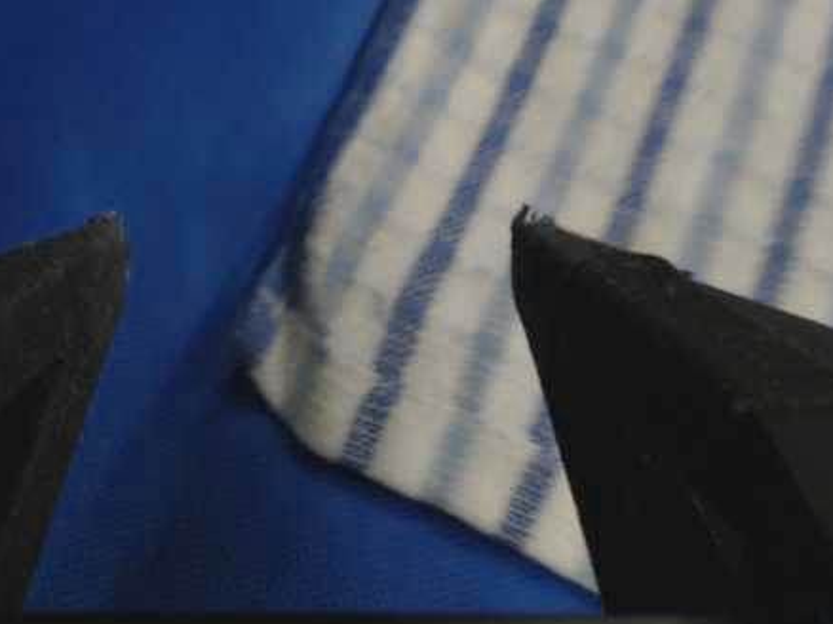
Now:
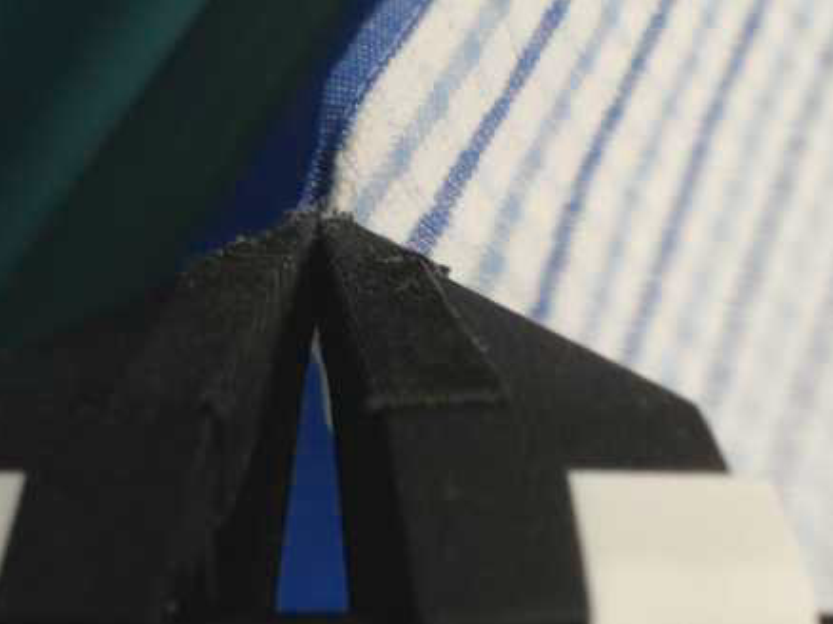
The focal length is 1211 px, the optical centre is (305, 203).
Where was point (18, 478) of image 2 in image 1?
on the gripper
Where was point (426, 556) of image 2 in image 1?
on the gripper
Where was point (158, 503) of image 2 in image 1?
on the gripper
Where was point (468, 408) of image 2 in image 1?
on the gripper
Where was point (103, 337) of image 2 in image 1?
on the gripper
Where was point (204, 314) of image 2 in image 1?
on the gripper
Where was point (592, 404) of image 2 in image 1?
on the gripper
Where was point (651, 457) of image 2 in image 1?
on the gripper
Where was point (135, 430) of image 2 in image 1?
on the gripper
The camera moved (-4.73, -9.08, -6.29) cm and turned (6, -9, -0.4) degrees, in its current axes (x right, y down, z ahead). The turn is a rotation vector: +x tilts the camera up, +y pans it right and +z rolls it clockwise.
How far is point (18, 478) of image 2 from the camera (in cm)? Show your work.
Match in image 1: it moves with the camera, so can't triangulate
Estimated depth ≈ 8.7 cm
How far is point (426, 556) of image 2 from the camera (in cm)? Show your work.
Match in image 1: it moves with the camera, so can't triangulate
Estimated depth ≈ 8.4 cm
